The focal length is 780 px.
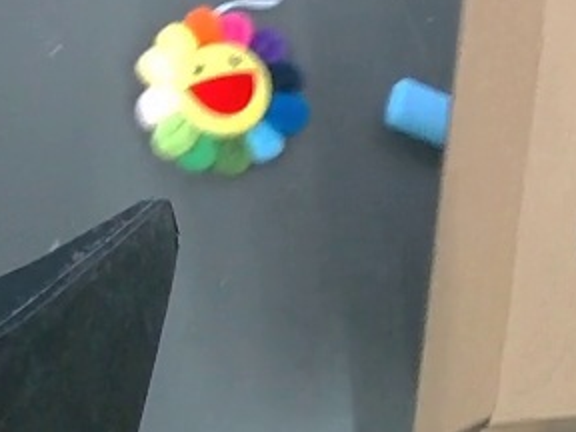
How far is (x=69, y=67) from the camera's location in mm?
335

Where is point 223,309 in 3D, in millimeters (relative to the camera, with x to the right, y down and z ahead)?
(-25, 36, 326)

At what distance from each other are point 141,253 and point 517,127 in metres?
0.132

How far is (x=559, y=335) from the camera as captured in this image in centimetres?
25.5

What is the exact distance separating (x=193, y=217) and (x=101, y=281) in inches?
8.50

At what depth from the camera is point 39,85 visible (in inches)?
13.01

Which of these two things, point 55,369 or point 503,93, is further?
point 503,93

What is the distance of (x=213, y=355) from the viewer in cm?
32.0

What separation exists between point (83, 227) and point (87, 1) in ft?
0.331

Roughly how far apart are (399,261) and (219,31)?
12.7cm

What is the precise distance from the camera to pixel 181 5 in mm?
354

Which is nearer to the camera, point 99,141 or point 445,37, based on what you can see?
point 99,141

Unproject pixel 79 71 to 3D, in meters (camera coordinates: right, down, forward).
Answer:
(-0.088, -0.062, 0.335)

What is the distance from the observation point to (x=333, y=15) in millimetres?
371

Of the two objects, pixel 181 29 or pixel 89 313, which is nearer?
pixel 89 313

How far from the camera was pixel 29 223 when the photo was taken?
0.316 meters

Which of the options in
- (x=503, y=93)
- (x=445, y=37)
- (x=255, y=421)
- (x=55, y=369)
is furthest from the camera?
(x=445, y=37)

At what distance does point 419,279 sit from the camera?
0.348 m

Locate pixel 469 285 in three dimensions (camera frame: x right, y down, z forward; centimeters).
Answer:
(5.4, 2.0, 23.2)

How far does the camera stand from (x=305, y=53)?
362 millimetres

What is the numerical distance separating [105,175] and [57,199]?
0.021m

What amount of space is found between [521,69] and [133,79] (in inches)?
7.14

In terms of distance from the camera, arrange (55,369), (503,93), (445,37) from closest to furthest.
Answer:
(55,369)
(503,93)
(445,37)
